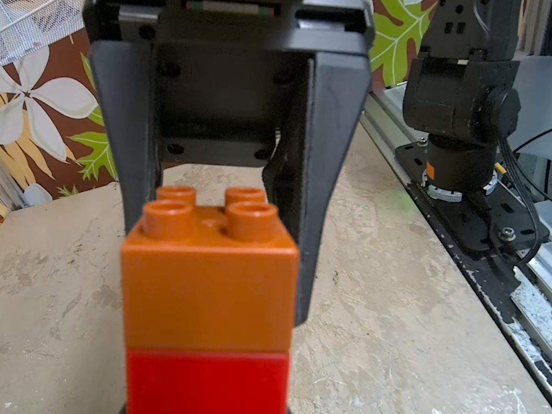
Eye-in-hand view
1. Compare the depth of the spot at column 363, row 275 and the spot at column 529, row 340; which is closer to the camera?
the spot at column 529, row 340
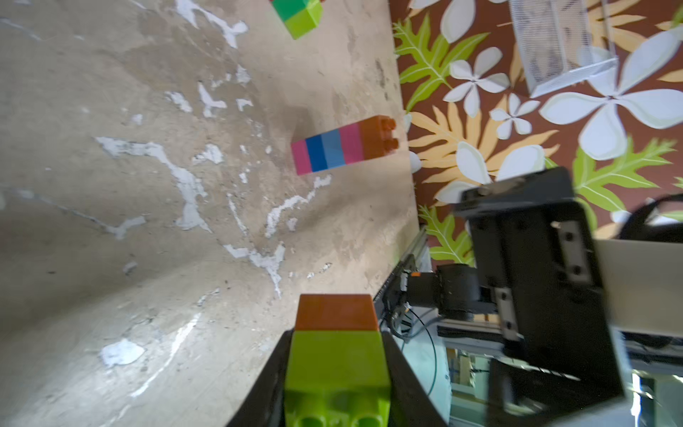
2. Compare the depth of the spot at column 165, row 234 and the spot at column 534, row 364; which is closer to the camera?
the spot at column 165, row 234
